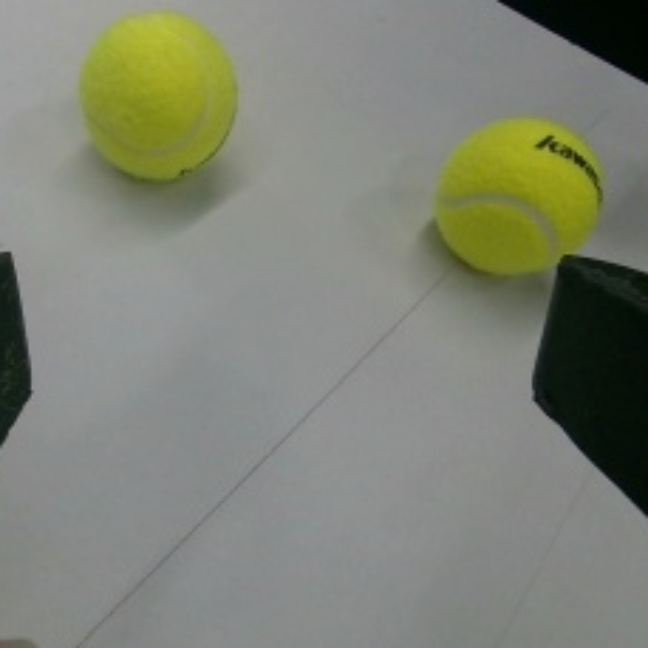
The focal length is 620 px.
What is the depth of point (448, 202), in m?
0.26
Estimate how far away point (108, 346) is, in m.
0.22
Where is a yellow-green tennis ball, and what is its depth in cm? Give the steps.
Location: (519, 176)
Edges: (519, 120), (519, 273)
Size in the image = 273 - 120 = 153 px
Physical size ≈ 6.2 cm
Distance from the camera = focal length × physical size / size in the image = 620 × 6.2 / 153 = 25.1 cm
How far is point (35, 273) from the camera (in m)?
0.23
